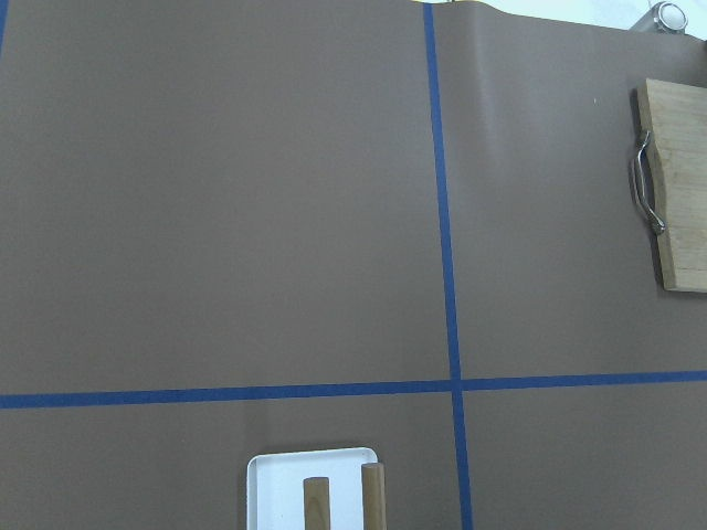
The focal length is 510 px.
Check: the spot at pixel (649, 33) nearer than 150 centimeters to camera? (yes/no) yes
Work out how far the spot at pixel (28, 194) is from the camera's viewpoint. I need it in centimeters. 41.8
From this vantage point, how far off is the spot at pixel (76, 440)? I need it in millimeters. 388
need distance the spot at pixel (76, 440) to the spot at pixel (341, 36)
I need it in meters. 0.432
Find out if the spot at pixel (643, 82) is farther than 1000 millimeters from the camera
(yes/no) no
